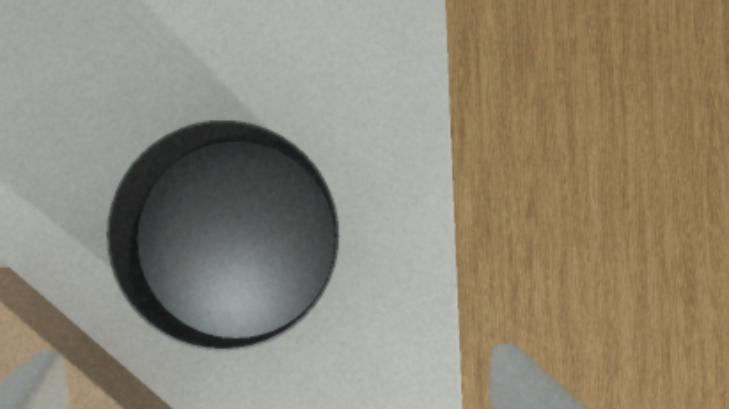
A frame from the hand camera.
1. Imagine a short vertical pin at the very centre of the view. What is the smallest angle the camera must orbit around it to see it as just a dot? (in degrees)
6
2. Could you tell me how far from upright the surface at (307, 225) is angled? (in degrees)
90
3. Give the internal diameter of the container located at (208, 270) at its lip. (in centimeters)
12.7
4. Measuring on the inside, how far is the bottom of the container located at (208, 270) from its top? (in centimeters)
6.3
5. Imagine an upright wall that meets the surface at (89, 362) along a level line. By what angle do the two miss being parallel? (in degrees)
0
